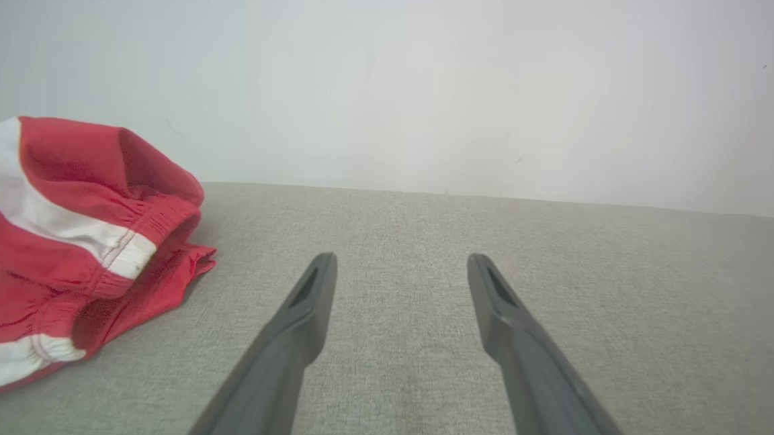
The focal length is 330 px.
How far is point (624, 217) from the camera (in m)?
0.377
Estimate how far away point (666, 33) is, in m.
0.468
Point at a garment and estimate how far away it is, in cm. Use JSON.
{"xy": [81, 203], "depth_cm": 16.5}
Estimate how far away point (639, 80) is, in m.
0.502
